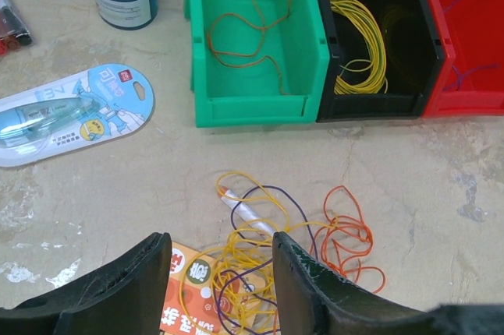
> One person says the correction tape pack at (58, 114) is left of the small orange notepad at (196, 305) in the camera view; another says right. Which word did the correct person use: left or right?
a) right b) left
b
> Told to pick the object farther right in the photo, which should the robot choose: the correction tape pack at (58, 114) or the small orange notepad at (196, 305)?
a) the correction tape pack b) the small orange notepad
b
